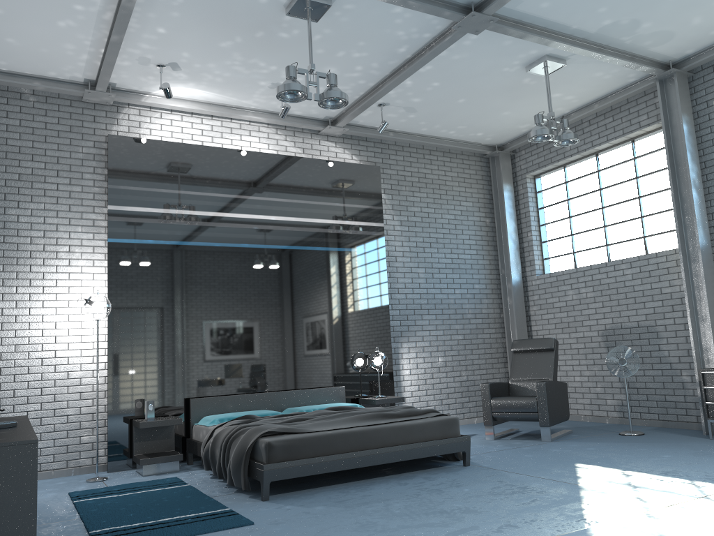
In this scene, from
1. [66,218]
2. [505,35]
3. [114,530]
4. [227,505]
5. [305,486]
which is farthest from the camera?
[66,218]

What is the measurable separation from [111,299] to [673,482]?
5297mm

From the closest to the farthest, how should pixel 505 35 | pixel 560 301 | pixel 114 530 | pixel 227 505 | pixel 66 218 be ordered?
pixel 114 530
pixel 227 505
pixel 505 35
pixel 66 218
pixel 560 301

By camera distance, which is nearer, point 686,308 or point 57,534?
point 57,534

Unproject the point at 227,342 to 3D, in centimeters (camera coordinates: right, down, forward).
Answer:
(-144, 83, 689)

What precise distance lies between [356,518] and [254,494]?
1183mm

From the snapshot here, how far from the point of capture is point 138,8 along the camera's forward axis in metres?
5.21

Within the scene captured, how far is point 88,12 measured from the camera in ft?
17.2

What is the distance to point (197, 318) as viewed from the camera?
6.77 m

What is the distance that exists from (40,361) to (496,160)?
262 inches

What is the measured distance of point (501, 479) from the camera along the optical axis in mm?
4745

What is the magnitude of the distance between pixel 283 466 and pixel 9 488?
2.00 meters

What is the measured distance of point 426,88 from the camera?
710 cm

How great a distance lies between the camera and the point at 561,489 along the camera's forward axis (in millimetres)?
4308

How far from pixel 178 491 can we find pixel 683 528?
11.8ft

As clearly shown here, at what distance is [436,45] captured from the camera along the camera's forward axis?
19.7 ft

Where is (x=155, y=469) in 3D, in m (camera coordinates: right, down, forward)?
(-1.92, 1.91, 5.89)

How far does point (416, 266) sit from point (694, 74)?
13.0 feet

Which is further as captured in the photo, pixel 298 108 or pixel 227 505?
pixel 298 108

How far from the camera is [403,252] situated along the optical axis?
8.42m

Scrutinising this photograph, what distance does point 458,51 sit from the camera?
248 inches

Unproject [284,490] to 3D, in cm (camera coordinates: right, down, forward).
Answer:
(-56, 173, 479)
